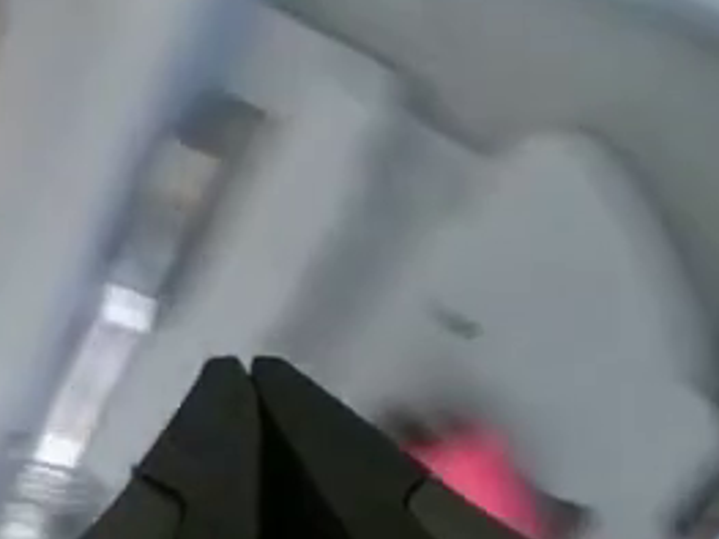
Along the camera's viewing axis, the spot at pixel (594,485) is 14.7 centimeters out.
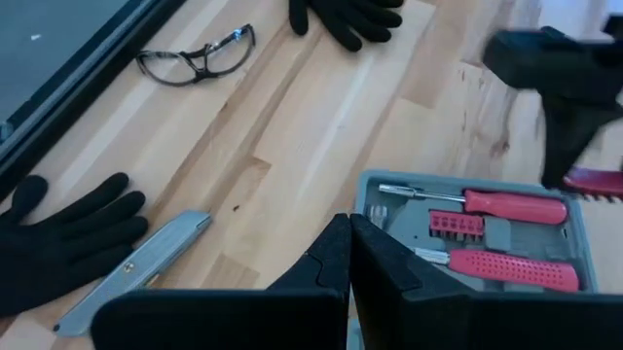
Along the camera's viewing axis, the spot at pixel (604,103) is 17.5 centimeters out.
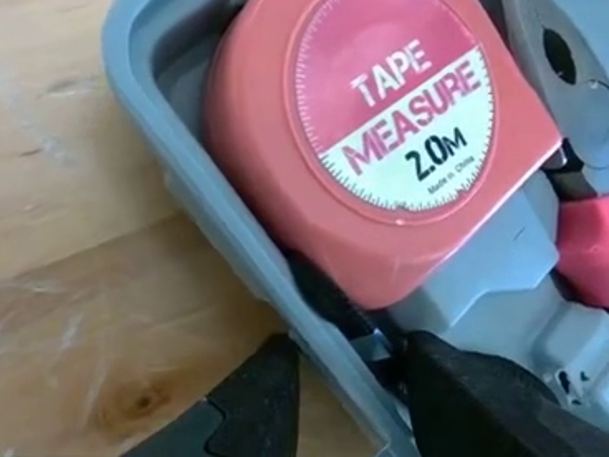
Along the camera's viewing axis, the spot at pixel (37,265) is 9.4 centimeters out.
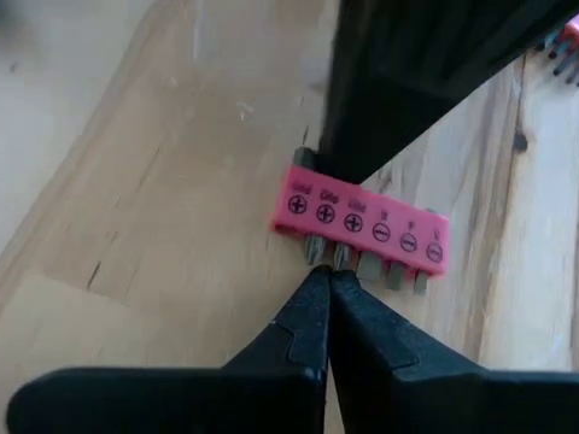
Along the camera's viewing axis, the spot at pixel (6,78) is 9.6 centimeters out.
